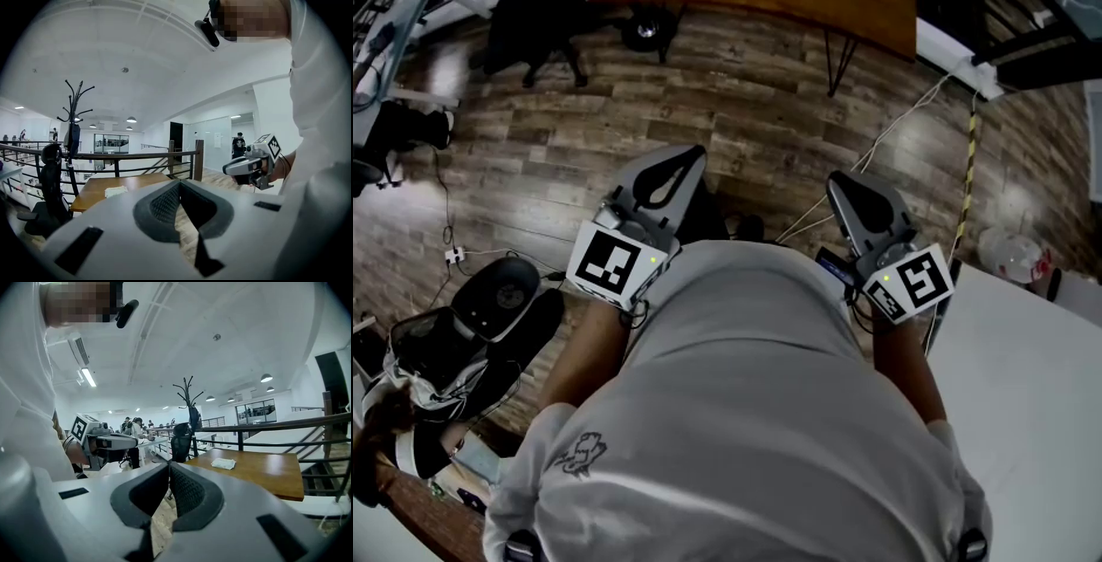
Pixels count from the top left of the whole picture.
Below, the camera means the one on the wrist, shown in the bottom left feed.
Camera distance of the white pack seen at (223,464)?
Roughly 0.72 m.
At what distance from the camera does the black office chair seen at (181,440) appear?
Roughly 1.23 m.
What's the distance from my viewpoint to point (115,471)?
Roughly 2.18 m.
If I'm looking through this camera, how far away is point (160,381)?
Roughly 4.60 m.
